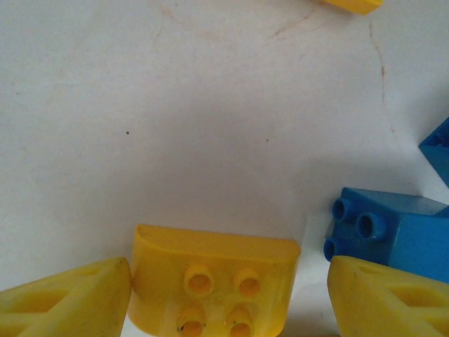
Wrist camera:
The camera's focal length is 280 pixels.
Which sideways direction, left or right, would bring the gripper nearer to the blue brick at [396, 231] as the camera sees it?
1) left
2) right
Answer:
2
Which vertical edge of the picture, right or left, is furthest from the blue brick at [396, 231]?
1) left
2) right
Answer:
1
